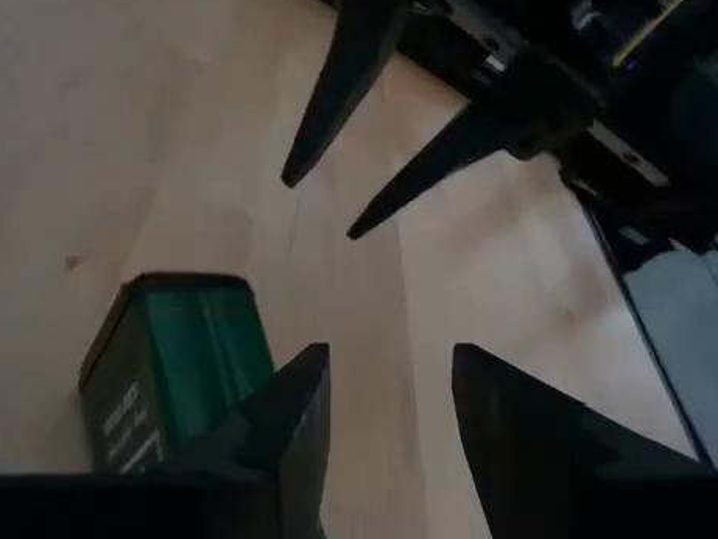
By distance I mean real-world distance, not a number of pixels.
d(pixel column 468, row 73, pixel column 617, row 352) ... 290 mm.
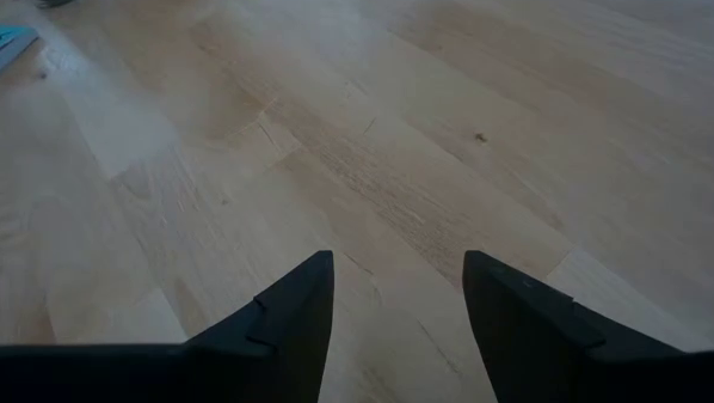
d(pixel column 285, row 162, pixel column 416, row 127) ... 64 mm.
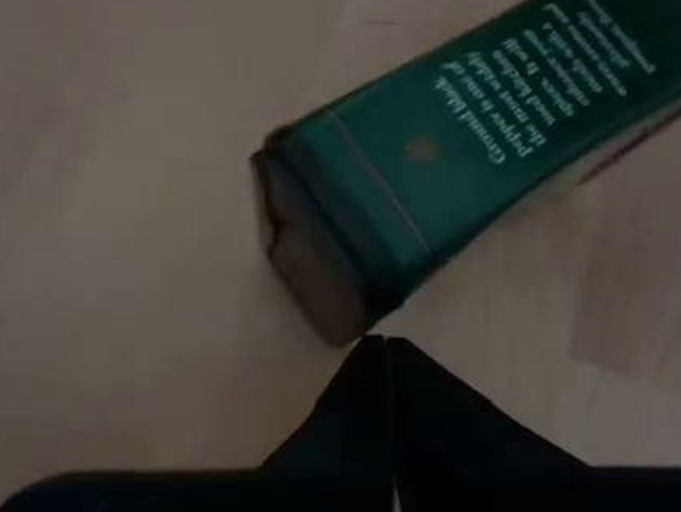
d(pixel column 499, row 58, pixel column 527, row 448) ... 57 mm.
